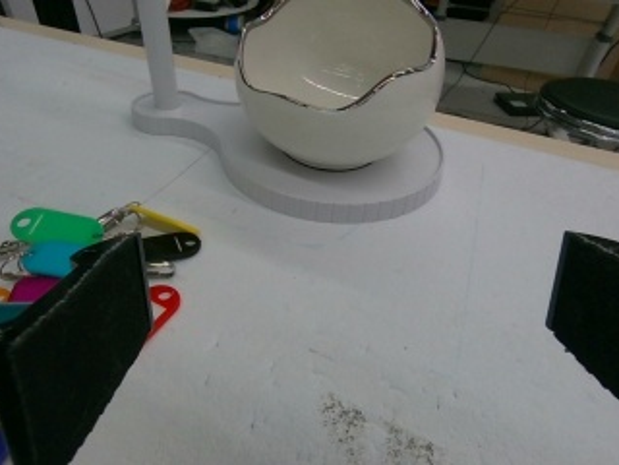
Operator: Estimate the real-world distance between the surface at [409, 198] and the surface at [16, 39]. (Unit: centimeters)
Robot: 50.5
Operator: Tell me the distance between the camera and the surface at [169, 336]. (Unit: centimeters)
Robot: 19.4
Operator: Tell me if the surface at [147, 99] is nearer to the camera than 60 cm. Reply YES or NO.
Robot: YES
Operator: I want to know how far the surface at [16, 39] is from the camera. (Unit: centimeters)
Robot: 48.6
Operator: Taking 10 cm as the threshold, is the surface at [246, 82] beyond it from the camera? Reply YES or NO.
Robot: YES
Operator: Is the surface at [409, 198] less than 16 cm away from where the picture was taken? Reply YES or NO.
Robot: NO
